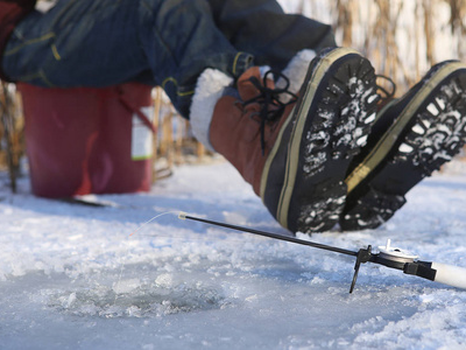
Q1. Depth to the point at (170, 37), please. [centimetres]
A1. 144

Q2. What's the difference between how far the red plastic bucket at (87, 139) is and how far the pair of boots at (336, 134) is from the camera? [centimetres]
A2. 55

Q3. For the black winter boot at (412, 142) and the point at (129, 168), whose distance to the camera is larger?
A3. point at (129, 168)

